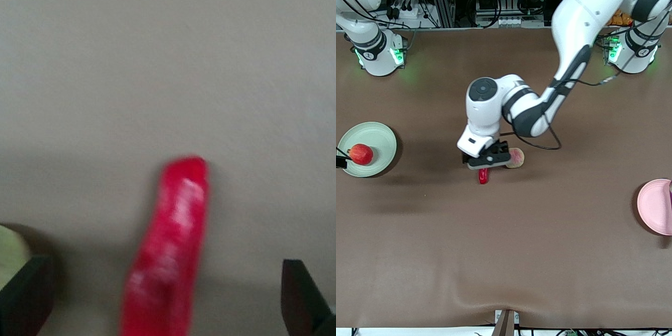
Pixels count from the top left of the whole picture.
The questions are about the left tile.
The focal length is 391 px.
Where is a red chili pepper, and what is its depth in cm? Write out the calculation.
Pixel: (166, 265)
Edge pixels: (134, 260), (196, 269)
Size in the image = √((196 − 134)² + (269 − 260)²) = 63 px
Physical size ≈ 3.4 cm
Distance = focal length × physical size / size in the image = 391 × 3.4 / 63 = 21.1 cm
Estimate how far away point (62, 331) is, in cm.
22.9
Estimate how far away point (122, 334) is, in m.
0.21
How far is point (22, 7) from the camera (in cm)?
23.3
